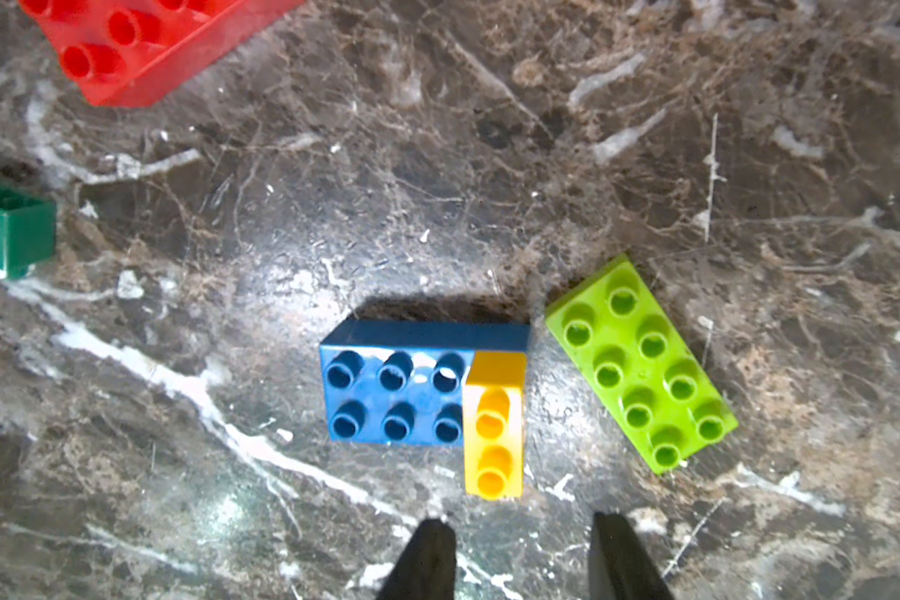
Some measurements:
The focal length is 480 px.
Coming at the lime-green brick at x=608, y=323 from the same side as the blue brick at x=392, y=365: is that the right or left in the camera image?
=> left
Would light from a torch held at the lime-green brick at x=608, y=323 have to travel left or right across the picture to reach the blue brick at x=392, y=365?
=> left
